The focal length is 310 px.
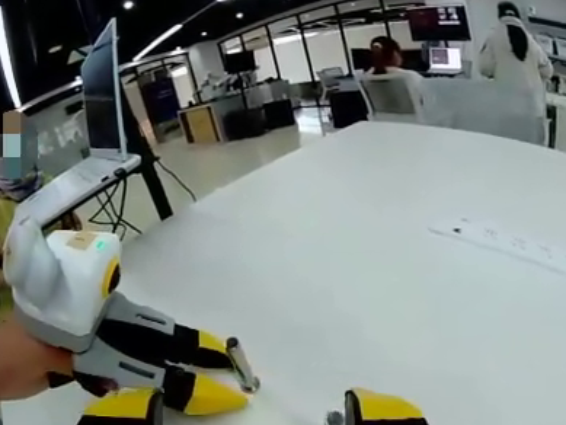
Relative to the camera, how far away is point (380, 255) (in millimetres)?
360

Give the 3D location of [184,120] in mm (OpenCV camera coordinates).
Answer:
(-1662, -1651, 5010)

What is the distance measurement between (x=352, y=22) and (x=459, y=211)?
6.066 meters

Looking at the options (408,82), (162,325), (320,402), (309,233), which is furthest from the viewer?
(408,82)

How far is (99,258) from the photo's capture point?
16.3cm

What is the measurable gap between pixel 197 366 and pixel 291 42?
20.125 ft

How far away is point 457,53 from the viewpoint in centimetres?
240.7

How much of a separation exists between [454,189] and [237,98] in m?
4.841

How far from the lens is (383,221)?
16.81 inches

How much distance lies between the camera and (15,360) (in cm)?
13.1

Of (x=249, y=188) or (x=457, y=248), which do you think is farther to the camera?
(x=249, y=188)

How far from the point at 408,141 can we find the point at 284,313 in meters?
0.651

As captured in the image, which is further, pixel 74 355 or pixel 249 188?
pixel 249 188

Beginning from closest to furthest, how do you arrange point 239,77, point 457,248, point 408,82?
1. point 457,248
2. point 408,82
3. point 239,77

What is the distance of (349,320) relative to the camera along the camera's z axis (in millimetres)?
276

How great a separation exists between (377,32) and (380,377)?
20.780ft

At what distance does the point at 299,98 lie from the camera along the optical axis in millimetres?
5286

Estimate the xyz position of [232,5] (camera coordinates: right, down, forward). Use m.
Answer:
(-0.843, -4.147, 5.037)

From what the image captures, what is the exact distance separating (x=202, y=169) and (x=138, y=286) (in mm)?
3511

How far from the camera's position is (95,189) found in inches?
16.31

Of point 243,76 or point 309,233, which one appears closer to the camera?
point 309,233

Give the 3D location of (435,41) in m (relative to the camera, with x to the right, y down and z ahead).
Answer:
(1.560, -1.768, 2.492)

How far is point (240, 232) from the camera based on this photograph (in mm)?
478
